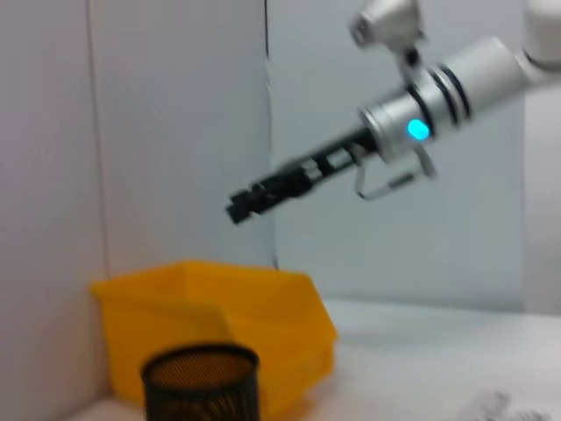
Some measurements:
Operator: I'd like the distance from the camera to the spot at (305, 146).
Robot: About 35.8 inches.
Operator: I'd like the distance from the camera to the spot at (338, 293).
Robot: About 36.3 inches.
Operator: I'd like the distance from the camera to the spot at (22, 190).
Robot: About 19.3 inches.
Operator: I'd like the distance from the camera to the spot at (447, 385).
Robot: About 22.4 inches.
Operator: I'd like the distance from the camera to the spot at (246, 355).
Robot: About 15.8 inches.
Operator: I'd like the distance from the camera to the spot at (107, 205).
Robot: About 22.9 inches.
